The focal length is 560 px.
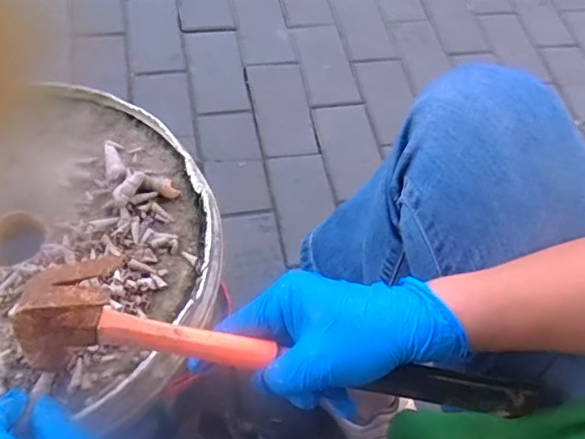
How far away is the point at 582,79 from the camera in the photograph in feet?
3.430

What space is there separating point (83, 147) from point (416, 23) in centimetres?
79.0

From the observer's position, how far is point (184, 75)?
986 millimetres

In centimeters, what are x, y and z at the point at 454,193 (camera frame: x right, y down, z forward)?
(11.3, -1.8, 39.2)

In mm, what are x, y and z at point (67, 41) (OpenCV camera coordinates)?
(-392, -310, 980)

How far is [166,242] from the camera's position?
1.448ft

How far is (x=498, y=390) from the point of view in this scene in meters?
0.373

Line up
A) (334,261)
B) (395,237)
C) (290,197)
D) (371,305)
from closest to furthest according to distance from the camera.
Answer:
1. (371,305)
2. (395,237)
3. (334,261)
4. (290,197)

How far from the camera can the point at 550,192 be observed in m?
0.385

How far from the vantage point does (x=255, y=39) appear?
3.384 feet

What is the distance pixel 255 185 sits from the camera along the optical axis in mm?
890

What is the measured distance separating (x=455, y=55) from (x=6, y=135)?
82.2cm

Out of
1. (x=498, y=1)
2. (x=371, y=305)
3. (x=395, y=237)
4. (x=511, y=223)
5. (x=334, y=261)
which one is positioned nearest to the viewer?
(x=371, y=305)

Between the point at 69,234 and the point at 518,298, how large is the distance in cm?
32.1

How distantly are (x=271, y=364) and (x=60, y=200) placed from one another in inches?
8.97

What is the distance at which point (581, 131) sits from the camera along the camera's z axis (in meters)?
1.009

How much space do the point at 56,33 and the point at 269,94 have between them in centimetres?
38.6

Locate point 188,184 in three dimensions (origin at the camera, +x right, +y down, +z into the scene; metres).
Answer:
(-0.087, -0.029, 0.473)

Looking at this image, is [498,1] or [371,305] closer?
[371,305]

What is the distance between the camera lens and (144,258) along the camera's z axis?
1.425ft

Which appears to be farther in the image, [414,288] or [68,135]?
[68,135]

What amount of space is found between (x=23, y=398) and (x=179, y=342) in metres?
0.112

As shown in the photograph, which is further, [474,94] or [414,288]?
[474,94]
